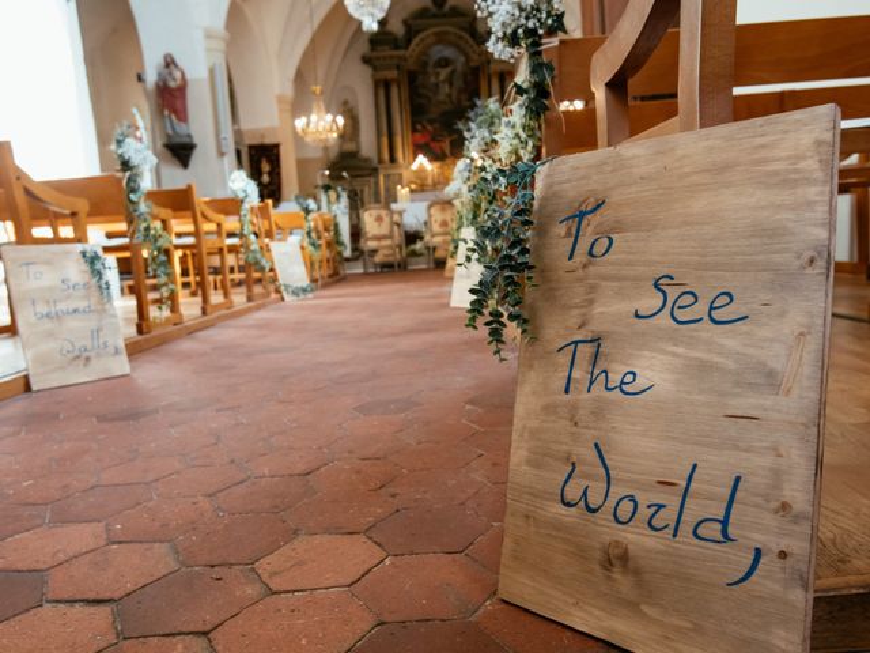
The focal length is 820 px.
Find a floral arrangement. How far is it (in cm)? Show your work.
Pixel: (139, 207)
Endpoints: (133, 109), (166, 310)
Apparent size = √((166 − 133)² + (310 − 109)²) = 204 px
Actual size ≈ 103.3 cm
Distance = focal length × actual size ÷ apparent size = 820 × 103.3 ÷ 204 = 415.2 cm
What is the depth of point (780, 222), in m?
1.755
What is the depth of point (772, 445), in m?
1.754
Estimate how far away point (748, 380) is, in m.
1.770
